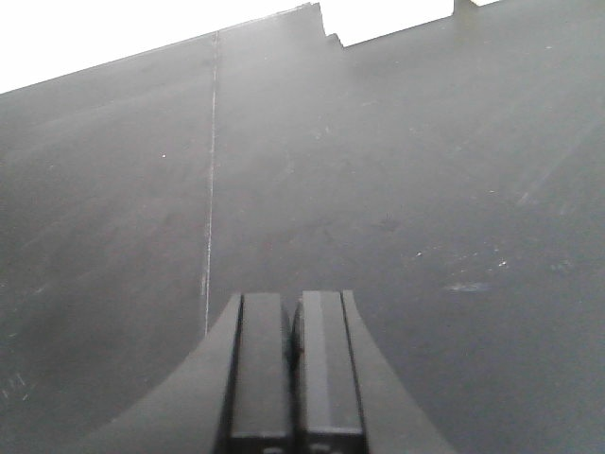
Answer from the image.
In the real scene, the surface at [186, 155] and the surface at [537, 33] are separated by 36.3 cm, point to point.
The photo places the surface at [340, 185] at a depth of 35.6 cm.
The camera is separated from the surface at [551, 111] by 35.6 cm.
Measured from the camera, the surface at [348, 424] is 7.2 cm away.
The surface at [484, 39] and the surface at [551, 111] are 15.6 cm apart.
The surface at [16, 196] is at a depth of 48.0 cm.
